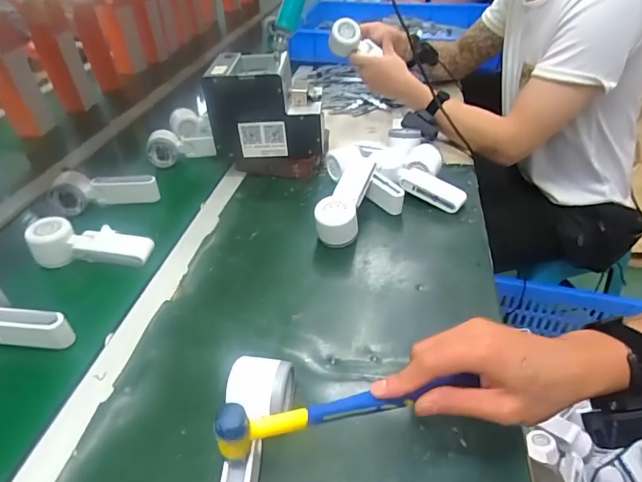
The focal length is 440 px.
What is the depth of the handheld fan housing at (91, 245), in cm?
61.1
